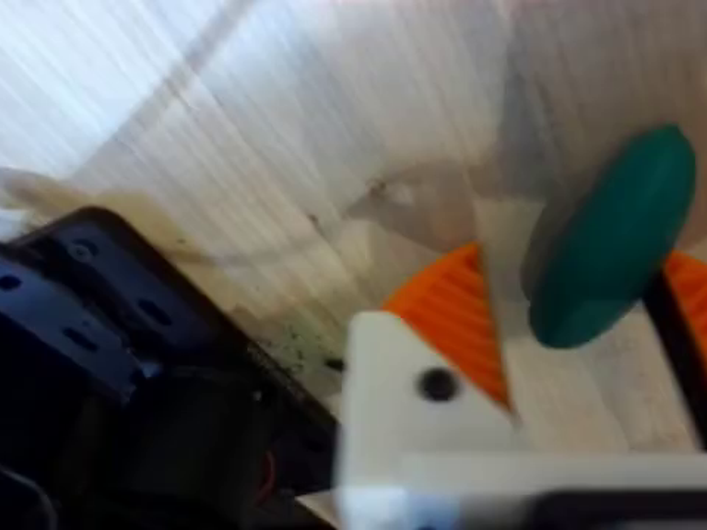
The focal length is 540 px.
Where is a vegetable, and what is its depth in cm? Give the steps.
Pixel: (611, 236)
Edges: (544, 345), (686, 139)
Span in pixels = sqrt((686 - 544)^2 + (345 - 139)^2) = 250 px
Actual span ≈ 8.6 cm
Distance from the camera = focal length * actual span / span in pixels = 540 * 8.6 / 250 = 18.6 cm
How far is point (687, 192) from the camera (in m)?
0.18
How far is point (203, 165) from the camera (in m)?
0.19
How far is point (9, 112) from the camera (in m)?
0.18
